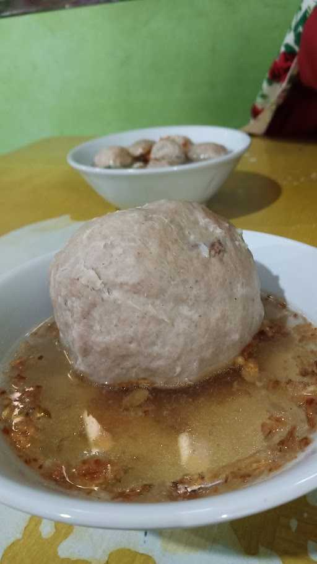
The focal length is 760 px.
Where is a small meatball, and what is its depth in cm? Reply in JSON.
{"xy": [113, 158], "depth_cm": 73.2}
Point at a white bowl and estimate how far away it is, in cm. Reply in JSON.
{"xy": [165, 176], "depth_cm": 64.0}
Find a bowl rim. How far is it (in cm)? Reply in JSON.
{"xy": [160, 169], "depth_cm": 63.7}
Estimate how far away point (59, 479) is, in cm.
42.9
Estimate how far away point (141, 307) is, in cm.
45.1
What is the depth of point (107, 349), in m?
0.460
